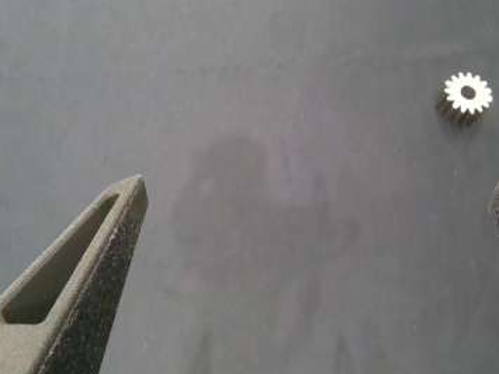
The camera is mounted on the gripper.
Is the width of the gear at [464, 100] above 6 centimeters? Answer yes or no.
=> No
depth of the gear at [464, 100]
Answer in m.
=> Around 0.405 meters.
